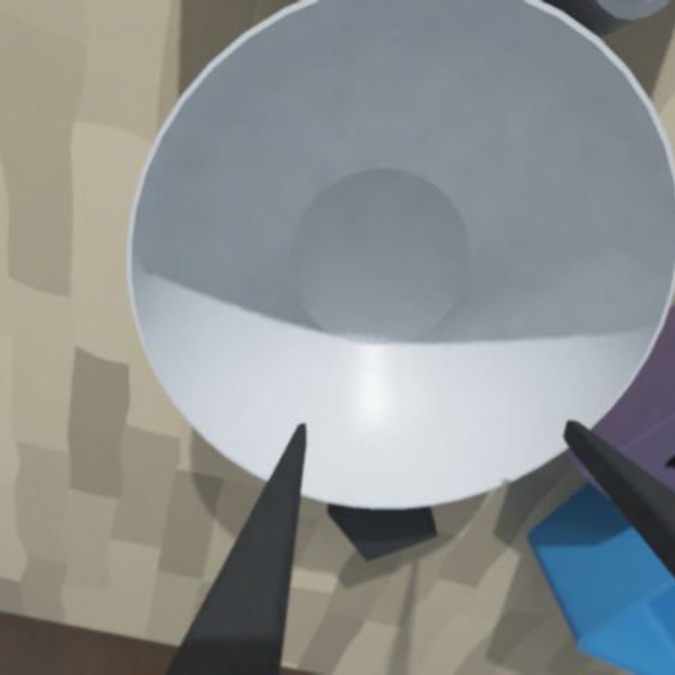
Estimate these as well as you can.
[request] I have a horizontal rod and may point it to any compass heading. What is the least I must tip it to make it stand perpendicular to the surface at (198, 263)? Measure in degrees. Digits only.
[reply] 33
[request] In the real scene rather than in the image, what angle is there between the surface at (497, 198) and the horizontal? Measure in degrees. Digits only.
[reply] 46
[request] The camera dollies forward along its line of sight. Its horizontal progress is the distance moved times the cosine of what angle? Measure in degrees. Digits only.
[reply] 65
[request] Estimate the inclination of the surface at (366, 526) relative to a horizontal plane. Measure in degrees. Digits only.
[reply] 0
